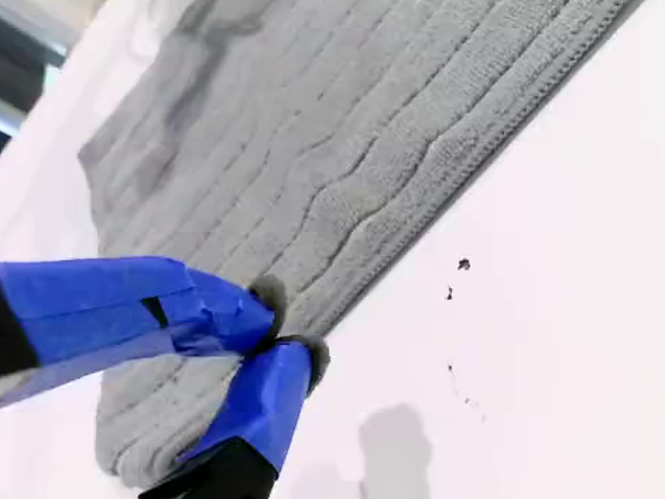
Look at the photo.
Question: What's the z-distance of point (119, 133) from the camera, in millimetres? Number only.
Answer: 413

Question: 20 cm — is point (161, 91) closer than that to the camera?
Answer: no

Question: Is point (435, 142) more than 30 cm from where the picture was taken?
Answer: no

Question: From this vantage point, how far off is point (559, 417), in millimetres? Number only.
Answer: 131

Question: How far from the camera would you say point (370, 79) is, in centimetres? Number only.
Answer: 23.3

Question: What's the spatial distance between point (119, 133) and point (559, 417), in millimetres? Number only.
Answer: 353

